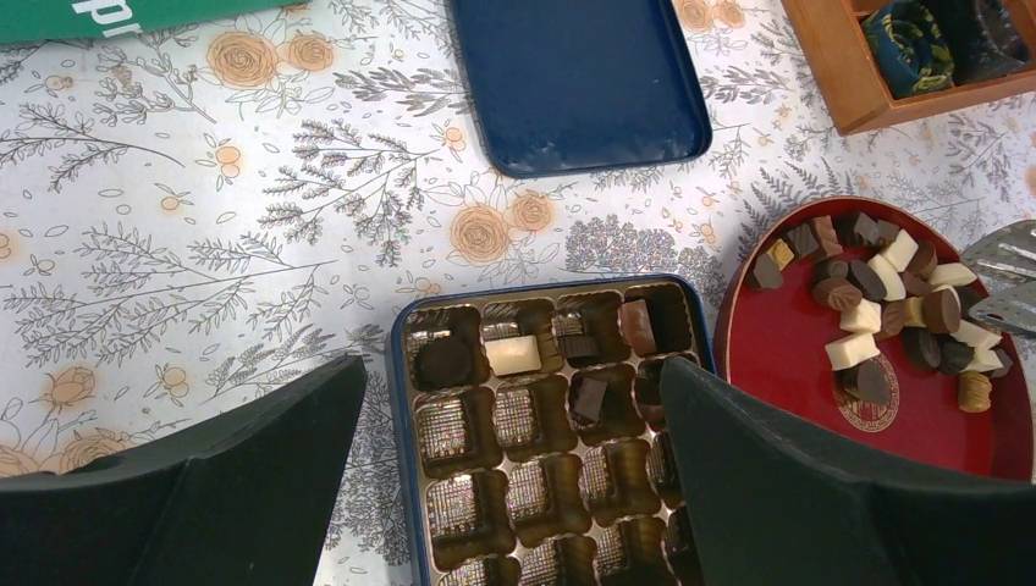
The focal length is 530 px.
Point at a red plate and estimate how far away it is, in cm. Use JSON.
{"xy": [775, 329], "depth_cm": 39.8}
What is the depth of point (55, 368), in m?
0.26
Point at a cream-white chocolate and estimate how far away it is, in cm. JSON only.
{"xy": [854, 348], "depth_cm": 39.8}
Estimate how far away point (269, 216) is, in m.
0.31
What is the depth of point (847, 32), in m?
0.44
